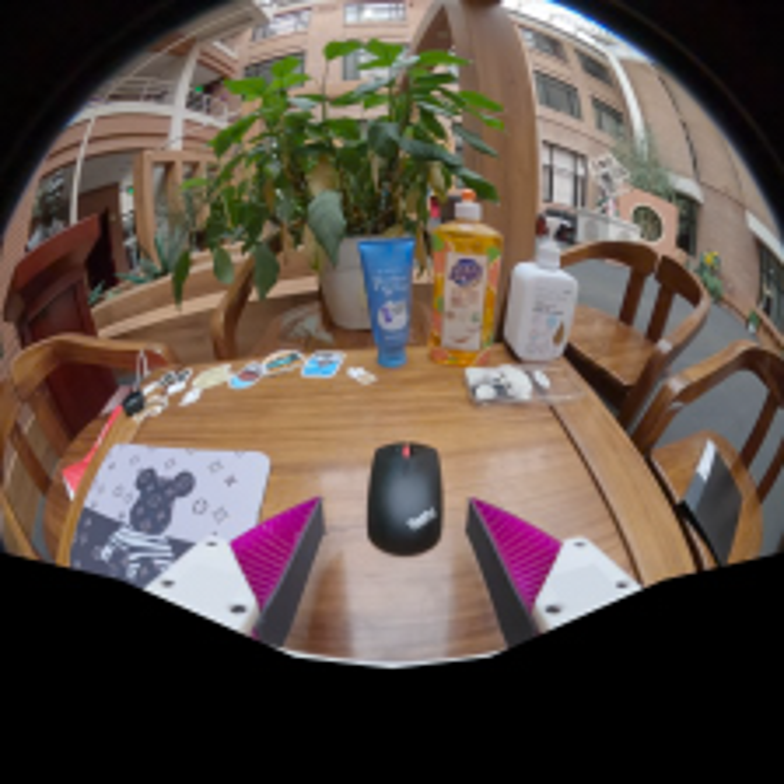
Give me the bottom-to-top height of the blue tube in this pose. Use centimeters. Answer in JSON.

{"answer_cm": 15}

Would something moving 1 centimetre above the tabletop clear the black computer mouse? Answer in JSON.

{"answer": false}

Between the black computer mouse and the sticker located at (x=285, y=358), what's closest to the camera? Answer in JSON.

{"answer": "black computer mouse"}

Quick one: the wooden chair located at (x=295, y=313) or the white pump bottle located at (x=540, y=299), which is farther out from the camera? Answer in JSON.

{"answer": "wooden chair"}

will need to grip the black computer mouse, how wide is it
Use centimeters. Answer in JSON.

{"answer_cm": 5}

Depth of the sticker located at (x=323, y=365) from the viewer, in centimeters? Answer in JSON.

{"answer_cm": 40}

